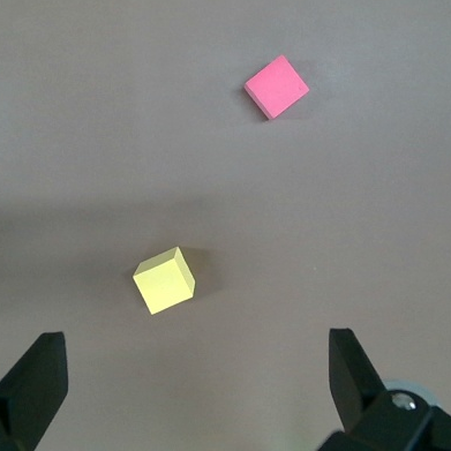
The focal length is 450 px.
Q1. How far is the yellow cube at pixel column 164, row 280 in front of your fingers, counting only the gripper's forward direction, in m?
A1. Still 0.423 m.

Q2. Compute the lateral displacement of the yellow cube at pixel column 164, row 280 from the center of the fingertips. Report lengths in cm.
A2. My estimate is 7.0 cm left.

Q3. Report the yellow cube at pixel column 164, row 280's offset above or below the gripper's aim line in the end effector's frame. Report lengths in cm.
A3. You'd move 13.1 cm down.

